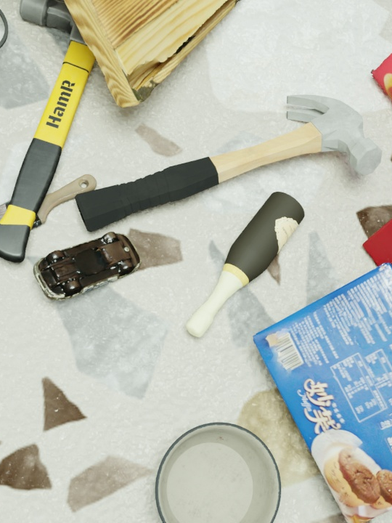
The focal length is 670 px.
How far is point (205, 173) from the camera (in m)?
0.709
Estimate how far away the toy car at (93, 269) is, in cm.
67.6
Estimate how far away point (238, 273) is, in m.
0.686
